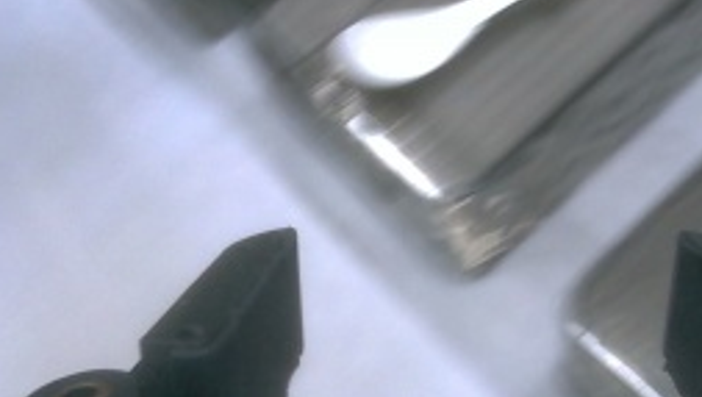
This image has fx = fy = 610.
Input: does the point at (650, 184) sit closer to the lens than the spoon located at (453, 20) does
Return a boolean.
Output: true
